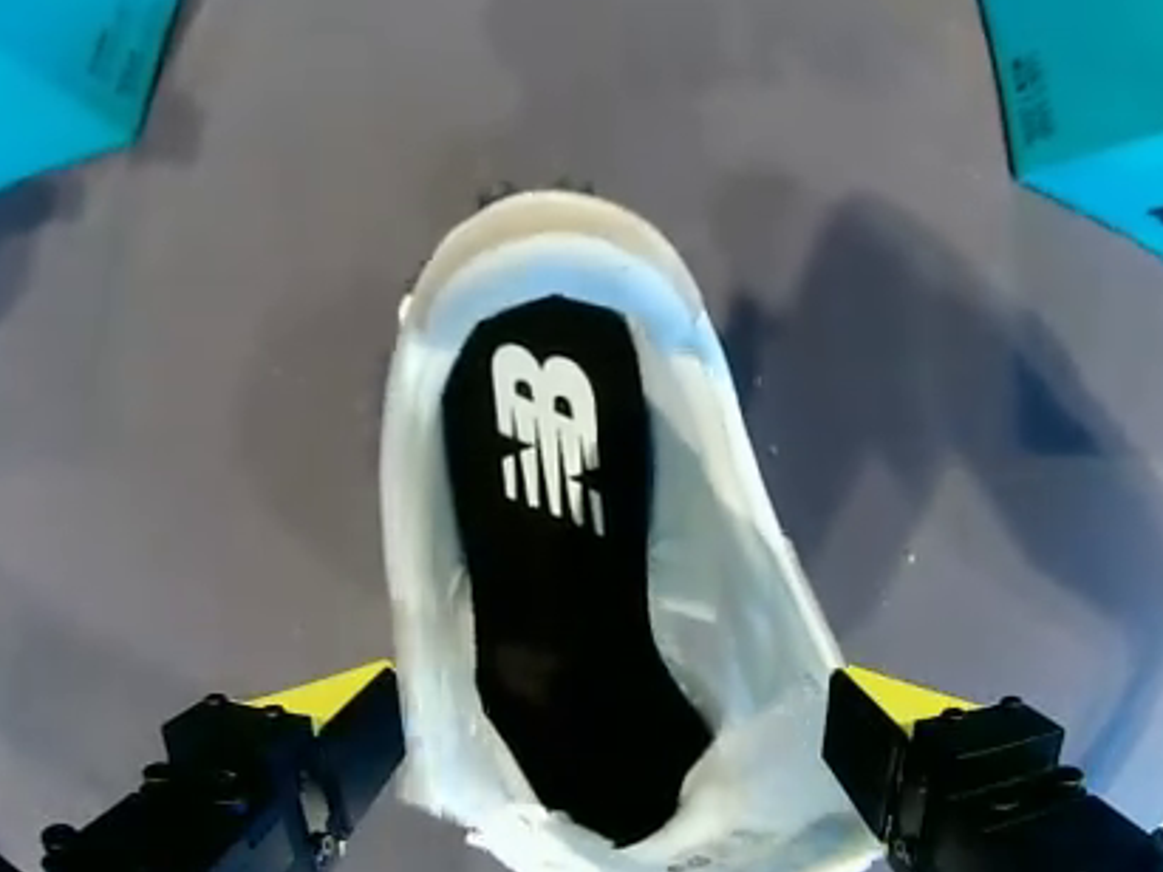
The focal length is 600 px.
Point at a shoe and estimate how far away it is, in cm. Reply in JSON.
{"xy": [618, 655], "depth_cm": 18.9}
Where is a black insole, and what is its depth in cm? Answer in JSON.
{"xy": [550, 428], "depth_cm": 17.2}
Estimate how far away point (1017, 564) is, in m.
0.27
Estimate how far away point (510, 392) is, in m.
0.17
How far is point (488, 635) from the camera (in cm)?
18.6
